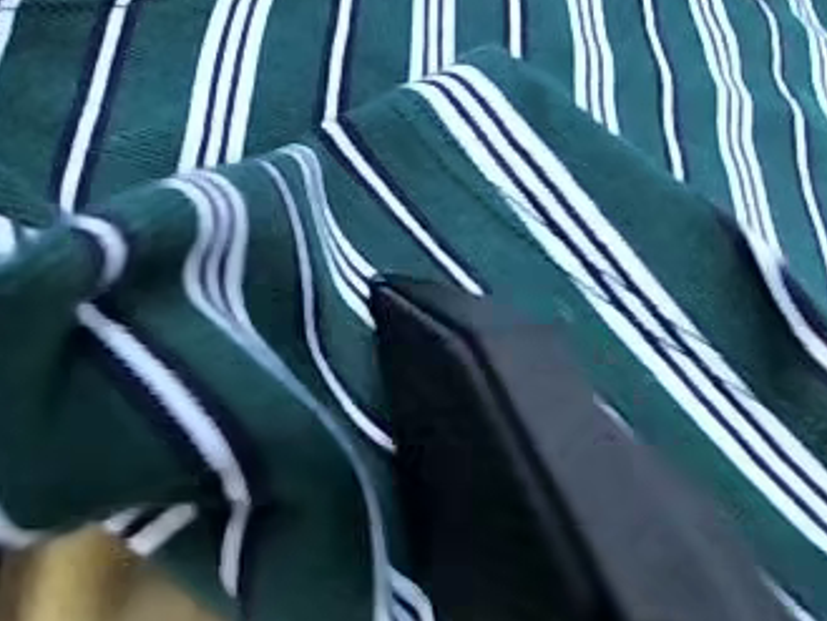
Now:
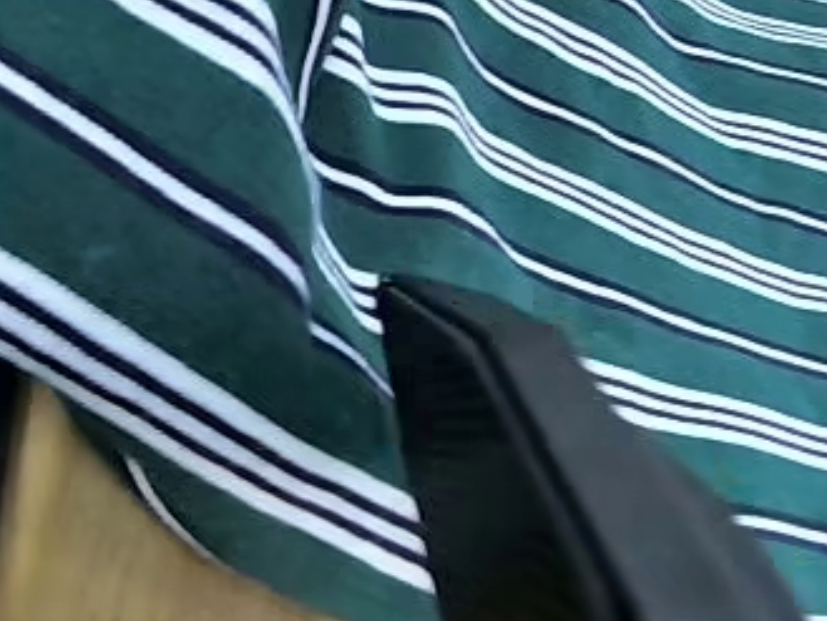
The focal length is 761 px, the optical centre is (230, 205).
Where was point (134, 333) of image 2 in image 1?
moved
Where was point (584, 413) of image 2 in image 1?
on the gripper
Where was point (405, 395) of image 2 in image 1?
on the gripper
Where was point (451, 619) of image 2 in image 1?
on the gripper
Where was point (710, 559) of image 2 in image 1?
on the gripper
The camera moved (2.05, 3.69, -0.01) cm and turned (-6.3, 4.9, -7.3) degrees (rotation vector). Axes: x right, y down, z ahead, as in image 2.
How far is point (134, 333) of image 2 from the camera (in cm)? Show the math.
Match in image 1: it moved, so can't triangulate
Depth: about 8.6 cm
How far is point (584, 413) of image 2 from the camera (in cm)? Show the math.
Match in image 1: it moves with the camera, so can't triangulate
Depth: about 6.4 cm
